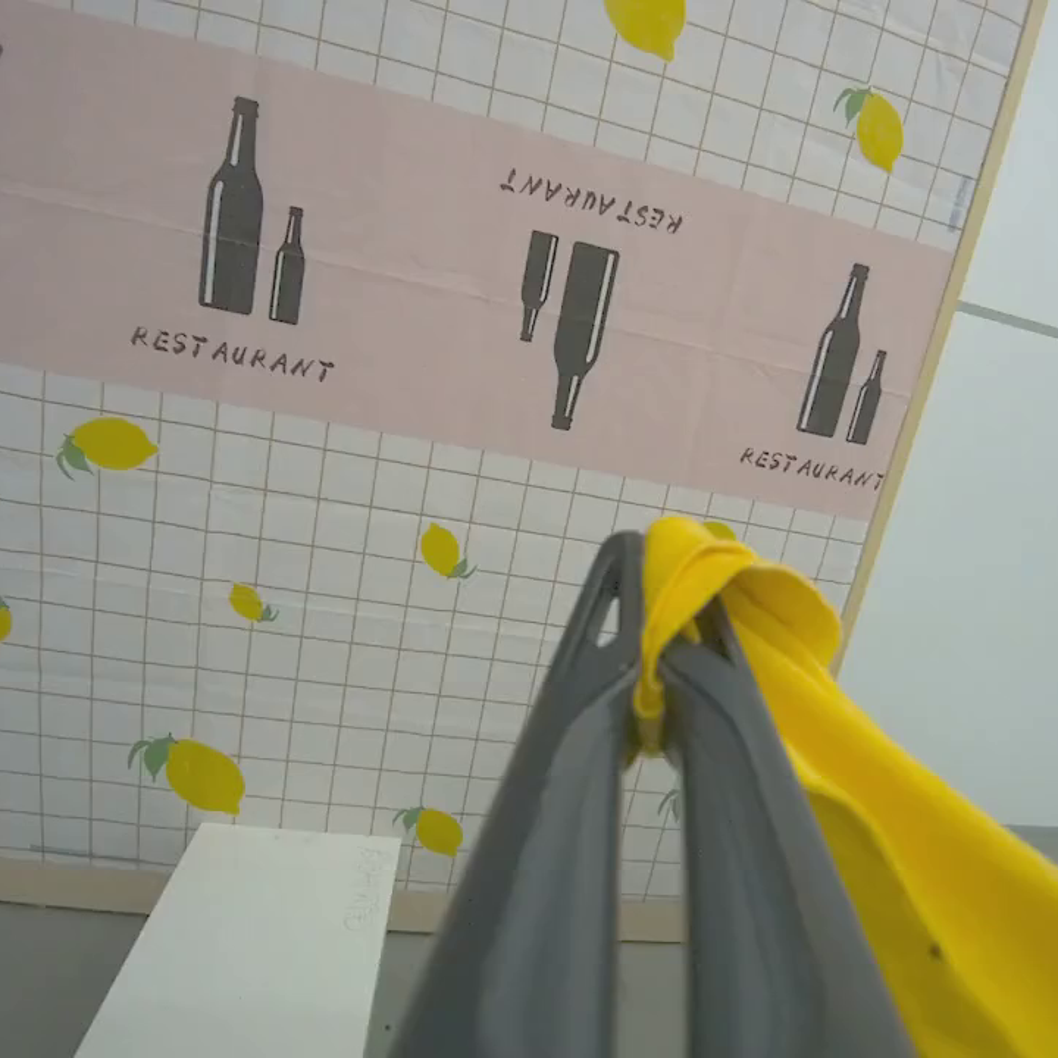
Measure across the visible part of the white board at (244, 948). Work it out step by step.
Actual size ≈ 22.4 cm
Endpoints: (138, 939), (379, 960)
Size in pixels = sqrt((379 - 138)^2 + (960 - 939)^2) = 242 px
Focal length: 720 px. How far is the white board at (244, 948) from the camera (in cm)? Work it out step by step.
Depth = focal length * actual size / size in pixels = 720 * 22.4 / 242 = 66.6 cm
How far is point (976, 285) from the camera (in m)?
0.97
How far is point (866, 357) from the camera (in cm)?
78.1
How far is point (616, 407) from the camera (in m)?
0.75
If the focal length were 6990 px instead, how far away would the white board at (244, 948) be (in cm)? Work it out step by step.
Depth = focal length * actual size / size in pixels = 6990 * 22.4 / 242 = 647.0 cm
